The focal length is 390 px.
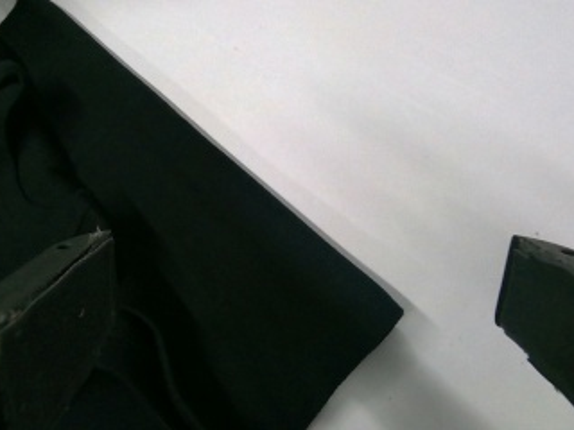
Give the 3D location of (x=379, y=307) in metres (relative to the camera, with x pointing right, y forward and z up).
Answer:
(0.036, 0.153, -0.036)

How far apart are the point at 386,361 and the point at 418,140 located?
0.326 ft

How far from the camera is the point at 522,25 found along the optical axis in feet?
0.654

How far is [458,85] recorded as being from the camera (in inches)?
7.57

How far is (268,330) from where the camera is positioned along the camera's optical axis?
0.516ft

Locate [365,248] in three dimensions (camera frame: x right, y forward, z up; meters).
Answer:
(0.033, 0.167, -0.014)

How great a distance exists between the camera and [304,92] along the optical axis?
210 mm

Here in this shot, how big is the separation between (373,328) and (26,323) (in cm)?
12.1

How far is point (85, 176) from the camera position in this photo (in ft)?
0.703

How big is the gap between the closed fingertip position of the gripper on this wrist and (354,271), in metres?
0.055

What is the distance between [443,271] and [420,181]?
0.041 metres

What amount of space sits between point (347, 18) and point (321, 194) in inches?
4.49

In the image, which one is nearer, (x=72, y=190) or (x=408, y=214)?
(x=408, y=214)

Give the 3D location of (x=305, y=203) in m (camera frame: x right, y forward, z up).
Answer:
(0.008, 0.182, 0.005)

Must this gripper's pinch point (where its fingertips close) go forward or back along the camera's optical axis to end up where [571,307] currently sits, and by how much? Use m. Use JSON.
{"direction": "back", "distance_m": 0.038}

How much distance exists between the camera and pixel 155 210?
19.3 centimetres

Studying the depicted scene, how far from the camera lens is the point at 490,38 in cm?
20.0

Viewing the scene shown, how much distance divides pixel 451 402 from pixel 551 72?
153 millimetres

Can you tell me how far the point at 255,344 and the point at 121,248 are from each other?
0.084 meters

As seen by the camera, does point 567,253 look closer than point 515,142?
Yes

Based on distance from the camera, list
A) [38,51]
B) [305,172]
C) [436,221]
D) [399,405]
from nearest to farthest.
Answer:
1. [399,405]
2. [436,221]
3. [305,172]
4. [38,51]

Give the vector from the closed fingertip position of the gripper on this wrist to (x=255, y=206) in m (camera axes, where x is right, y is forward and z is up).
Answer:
(-0.018, 0.069, 0.010)

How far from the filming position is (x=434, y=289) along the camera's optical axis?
0.506 feet

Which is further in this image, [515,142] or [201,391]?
[515,142]

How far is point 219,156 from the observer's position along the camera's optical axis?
199 millimetres

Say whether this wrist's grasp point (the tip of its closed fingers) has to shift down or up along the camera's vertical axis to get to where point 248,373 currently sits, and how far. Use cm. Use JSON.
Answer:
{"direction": "down", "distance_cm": 5.6}

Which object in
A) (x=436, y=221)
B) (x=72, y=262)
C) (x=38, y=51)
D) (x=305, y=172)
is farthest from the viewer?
(x=38, y=51)
